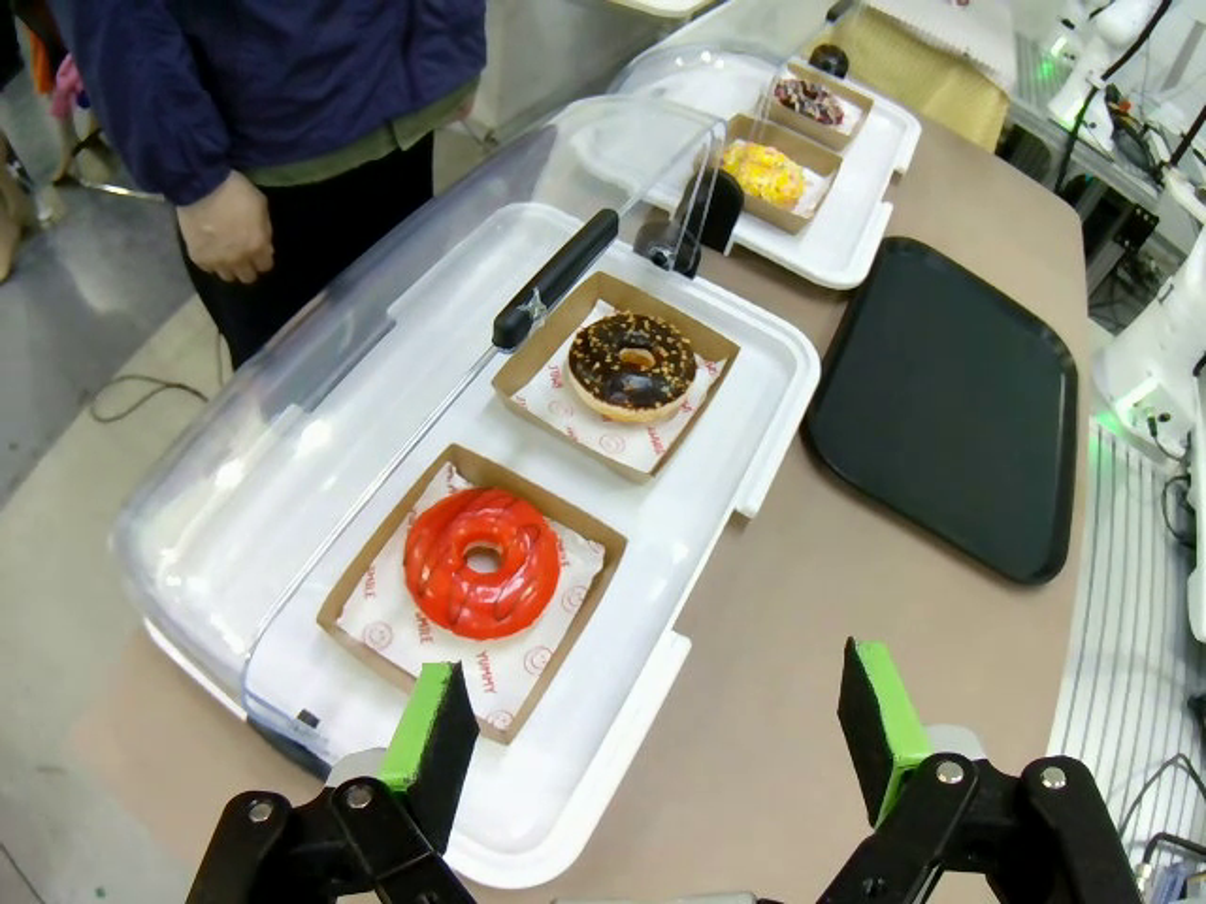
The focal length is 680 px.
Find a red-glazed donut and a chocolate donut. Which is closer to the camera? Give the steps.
Red-glazed donut: at (483, 607), depth ≈ 36.8 cm
Chocolate donut: at (630, 358), depth ≈ 48.8 cm
Depths: 36.8 < 48.8
Answer: red-glazed donut
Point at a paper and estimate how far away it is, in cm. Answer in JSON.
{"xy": [637, 447], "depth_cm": 47.7}
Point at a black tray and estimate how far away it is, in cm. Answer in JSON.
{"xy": [945, 405], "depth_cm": 55.5}
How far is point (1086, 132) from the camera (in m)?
1.448
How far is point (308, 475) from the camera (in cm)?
43.3
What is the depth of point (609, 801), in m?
0.362
